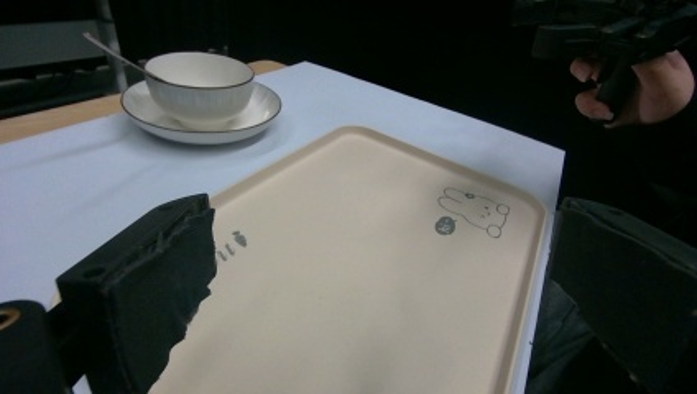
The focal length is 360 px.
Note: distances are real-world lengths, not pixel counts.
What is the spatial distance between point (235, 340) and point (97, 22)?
6.061ft

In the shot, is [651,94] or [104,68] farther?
[104,68]

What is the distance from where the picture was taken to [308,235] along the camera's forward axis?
0.309 m

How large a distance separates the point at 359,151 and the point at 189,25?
2.409 meters

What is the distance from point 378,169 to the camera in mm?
415

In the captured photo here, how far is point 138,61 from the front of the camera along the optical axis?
7.167 feet

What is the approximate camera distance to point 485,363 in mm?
236

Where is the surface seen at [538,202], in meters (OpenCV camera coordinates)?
(0.211, 0.006, 0.395)

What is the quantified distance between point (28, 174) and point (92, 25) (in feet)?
5.357

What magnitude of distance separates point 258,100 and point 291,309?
1.071ft

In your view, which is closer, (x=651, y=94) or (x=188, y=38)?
(x=651, y=94)

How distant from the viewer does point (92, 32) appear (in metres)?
1.540

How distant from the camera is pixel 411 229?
1.108ft

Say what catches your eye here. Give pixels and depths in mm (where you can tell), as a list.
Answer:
- bowl (199, 81)
- tray (354, 271): 284 mm

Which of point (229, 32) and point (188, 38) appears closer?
point (229, 32)

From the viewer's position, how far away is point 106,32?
5.017 feet

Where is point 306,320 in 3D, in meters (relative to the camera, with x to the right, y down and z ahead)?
(-0.028, 0.084, 0.241)

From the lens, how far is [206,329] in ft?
0.735
